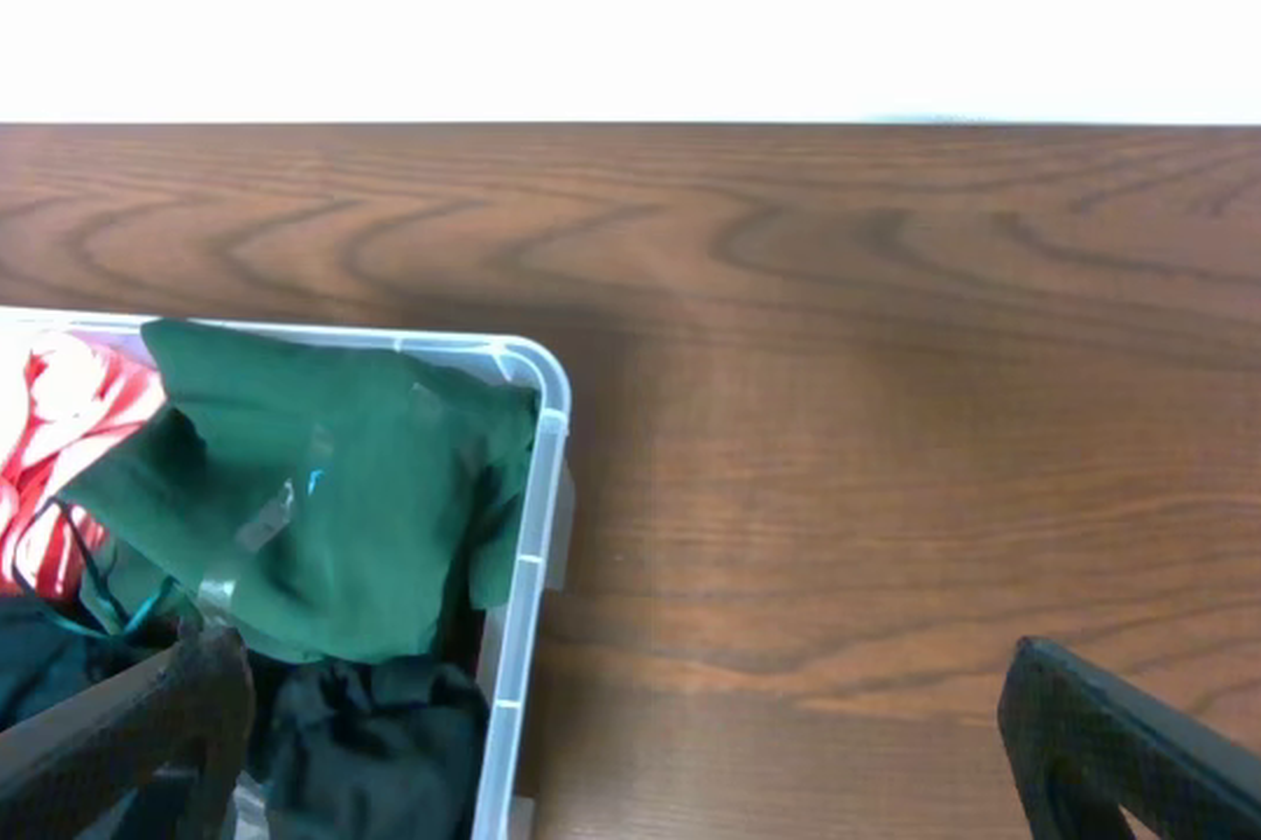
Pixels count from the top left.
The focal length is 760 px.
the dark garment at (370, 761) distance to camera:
26 cm.
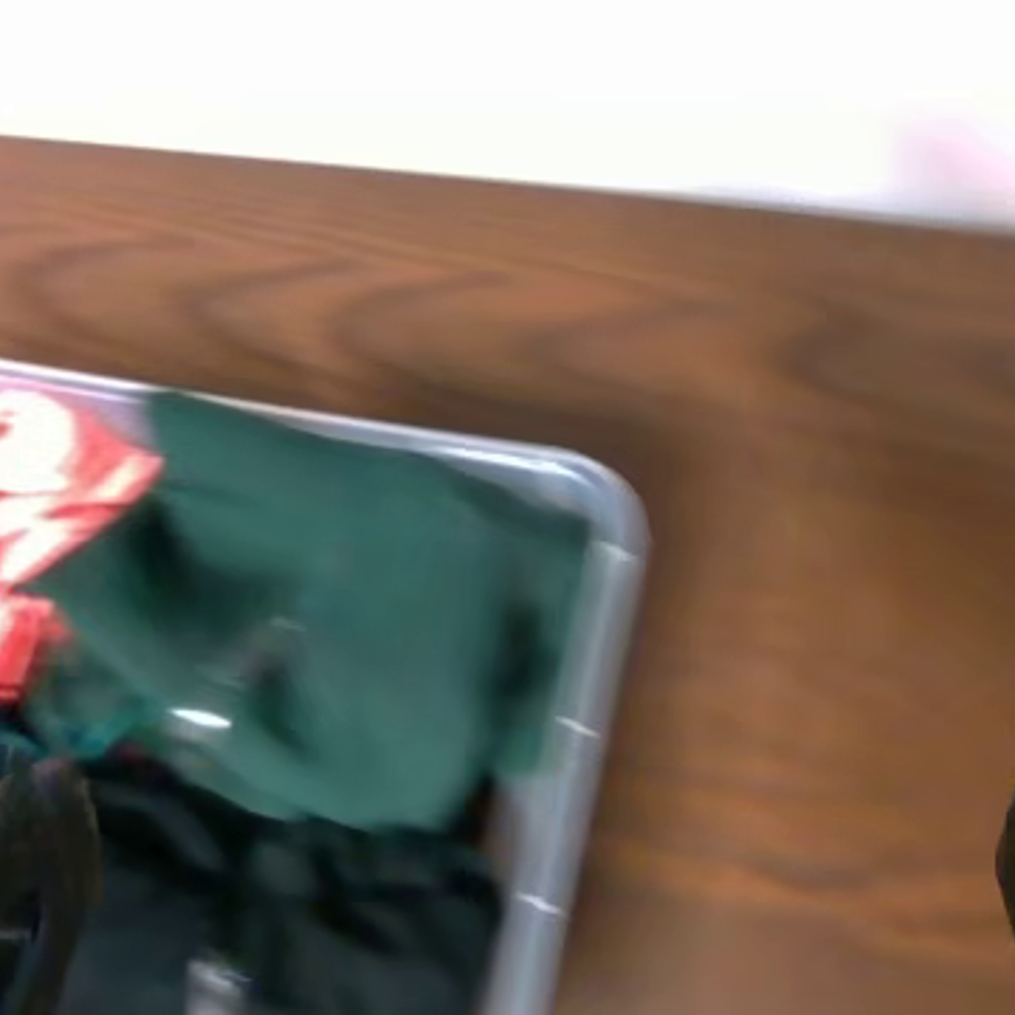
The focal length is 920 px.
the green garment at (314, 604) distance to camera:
30 cm.
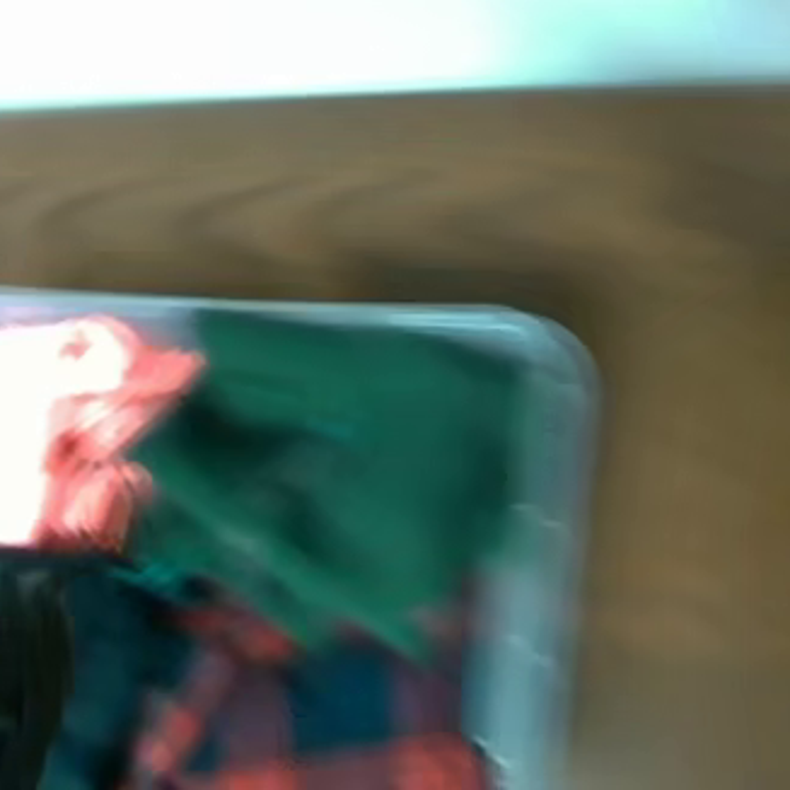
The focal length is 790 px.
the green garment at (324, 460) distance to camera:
34 cm.
